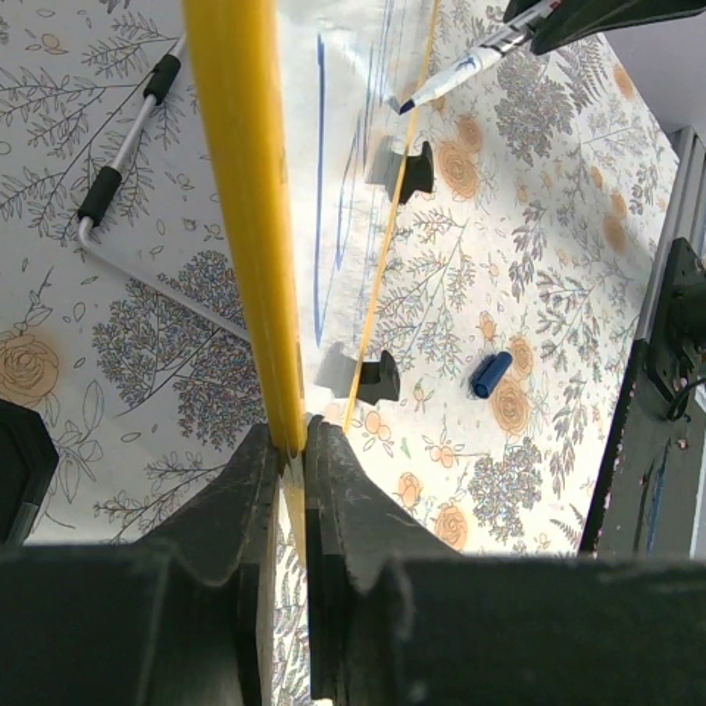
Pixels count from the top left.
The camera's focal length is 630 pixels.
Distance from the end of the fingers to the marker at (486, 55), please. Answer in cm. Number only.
17.8
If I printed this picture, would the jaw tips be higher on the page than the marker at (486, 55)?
no
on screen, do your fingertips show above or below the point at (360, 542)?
above
